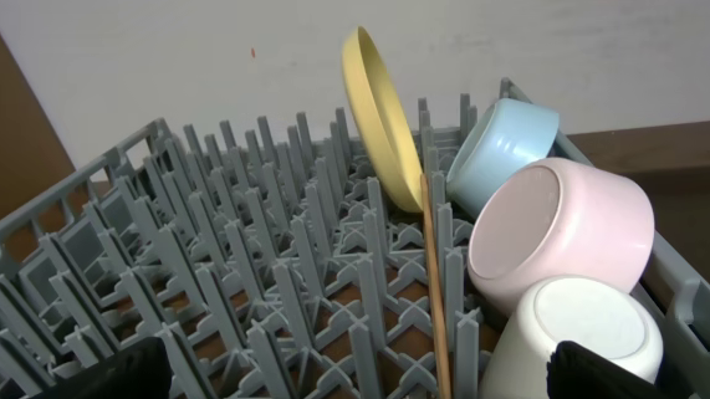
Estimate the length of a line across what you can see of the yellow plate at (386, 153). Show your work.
True size: about 15.5 cm
Edge pixels: (350, 36), (414, 211)
Size in pixels = sqrt((414 - 350)^2 + (211 - 36)^2) = 186 px
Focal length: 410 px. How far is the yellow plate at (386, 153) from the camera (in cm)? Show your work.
Depth = focal length * true size / size in pixels = 410 * 15.5 / 186 = 34.2 cm
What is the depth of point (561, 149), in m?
0.320
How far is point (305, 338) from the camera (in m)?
0.287
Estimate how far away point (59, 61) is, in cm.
57.1
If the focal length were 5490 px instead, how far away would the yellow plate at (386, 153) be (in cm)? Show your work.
Depth = focal length * true size / size in pixels = 5490 * 15.5 / 186 = 457.5 cm
